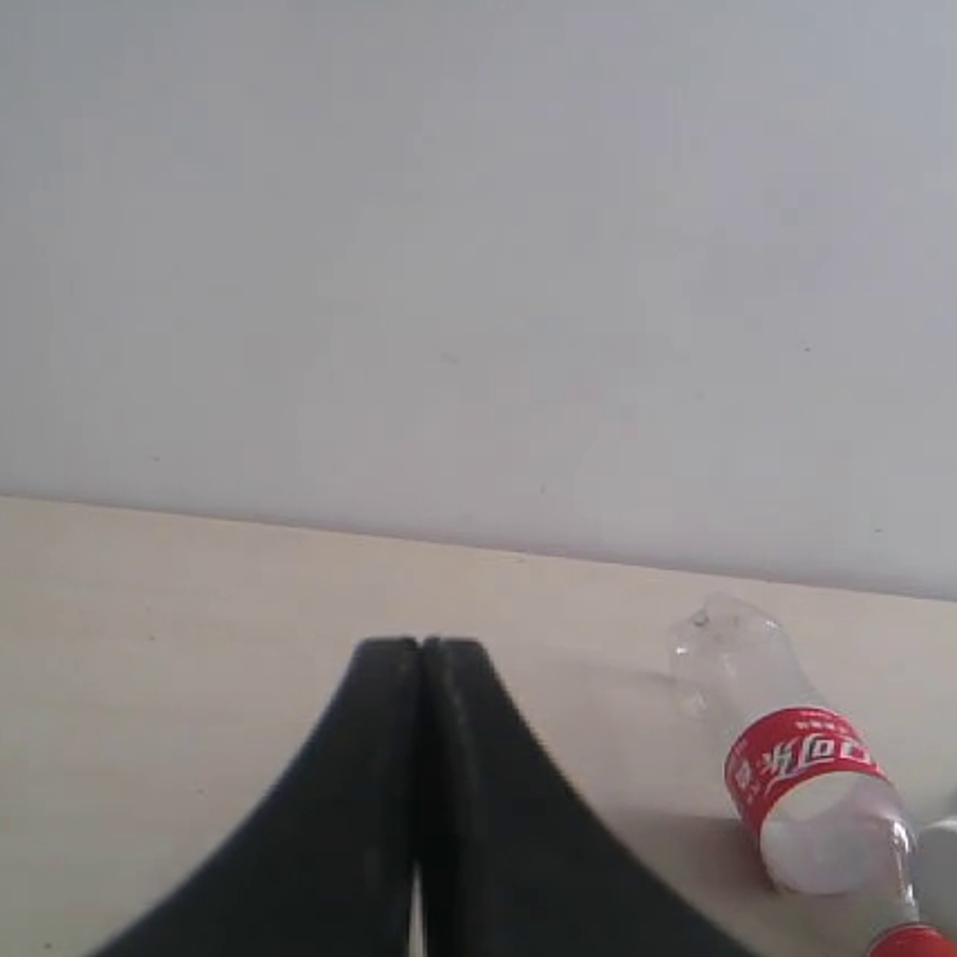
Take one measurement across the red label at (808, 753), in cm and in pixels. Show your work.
Real size ≈ 5.8 cm
Edges: (728, 789), (857, 732)
Size in pixels = √((857 - 728)² + (789 - 732)²) = 141 px
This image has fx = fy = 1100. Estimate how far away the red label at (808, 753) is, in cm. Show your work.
Distance from the camera = focal length × real size / size in pixels = 1100 × 5.8 / 141 = 45.2 cm
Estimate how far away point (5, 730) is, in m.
0.47
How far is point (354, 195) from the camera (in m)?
0.64
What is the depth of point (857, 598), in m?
0.75
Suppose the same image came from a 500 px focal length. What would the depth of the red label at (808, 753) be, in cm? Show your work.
Distance from the camera = focal length × real size / size in pixels = 500 × 5.8 / 141 = 20.6 cm
